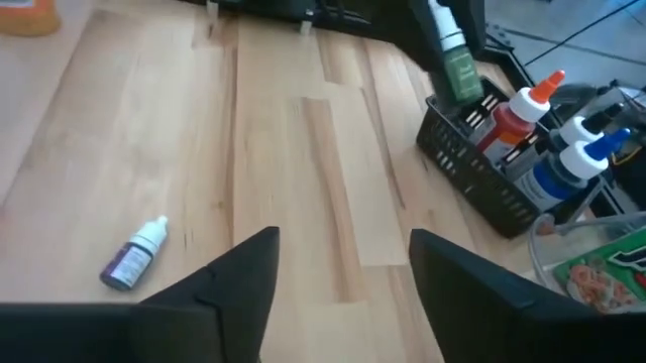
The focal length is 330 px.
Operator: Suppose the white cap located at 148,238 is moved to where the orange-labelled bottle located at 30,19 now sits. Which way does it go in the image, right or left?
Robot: left
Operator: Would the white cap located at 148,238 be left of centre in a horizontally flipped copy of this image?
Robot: no
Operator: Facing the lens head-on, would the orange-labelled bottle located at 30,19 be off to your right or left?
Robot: right
